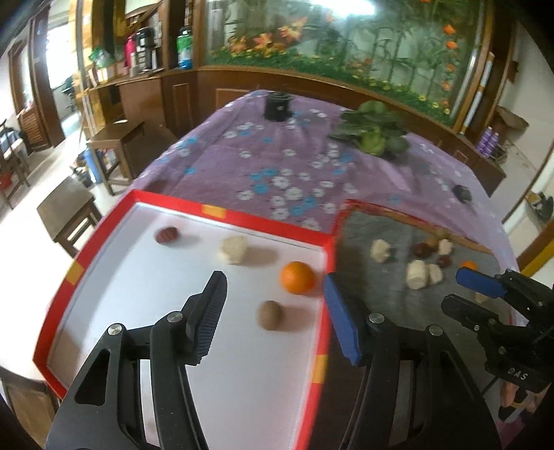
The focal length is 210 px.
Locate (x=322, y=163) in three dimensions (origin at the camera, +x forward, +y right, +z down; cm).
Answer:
(36.0, 8.4, -11.0)

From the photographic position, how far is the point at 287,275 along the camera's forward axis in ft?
0.61

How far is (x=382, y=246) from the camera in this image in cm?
23.6

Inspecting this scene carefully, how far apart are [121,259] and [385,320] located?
0.821ft

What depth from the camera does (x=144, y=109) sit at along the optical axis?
1.11 meters

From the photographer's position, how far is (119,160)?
1215mm

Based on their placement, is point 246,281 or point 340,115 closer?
point 246,281

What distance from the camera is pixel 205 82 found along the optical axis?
110.2cm

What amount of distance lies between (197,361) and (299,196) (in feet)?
0.86

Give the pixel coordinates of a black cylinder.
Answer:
(278,106)

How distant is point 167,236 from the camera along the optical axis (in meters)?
0.22

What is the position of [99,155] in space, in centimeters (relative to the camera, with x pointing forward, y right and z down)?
(102.1, -118.5, -48.0)

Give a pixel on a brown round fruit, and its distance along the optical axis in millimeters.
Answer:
(269, 314), 165 millimeters

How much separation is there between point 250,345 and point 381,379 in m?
0.14

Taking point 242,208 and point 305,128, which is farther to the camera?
point 305,128

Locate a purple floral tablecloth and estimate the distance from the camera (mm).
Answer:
(277,163), 347 mm

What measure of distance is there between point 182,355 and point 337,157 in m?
0.40

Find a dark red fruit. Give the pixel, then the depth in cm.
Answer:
(167, 235), 21.6 cm

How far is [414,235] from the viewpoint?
0.876ft

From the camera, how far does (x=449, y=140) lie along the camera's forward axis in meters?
1.03

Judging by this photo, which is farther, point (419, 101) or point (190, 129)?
point (190, 129)

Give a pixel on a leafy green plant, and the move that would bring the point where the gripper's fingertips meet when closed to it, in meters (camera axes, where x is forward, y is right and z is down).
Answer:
[374, 135], offset (0.245, 0.205, -0.220)
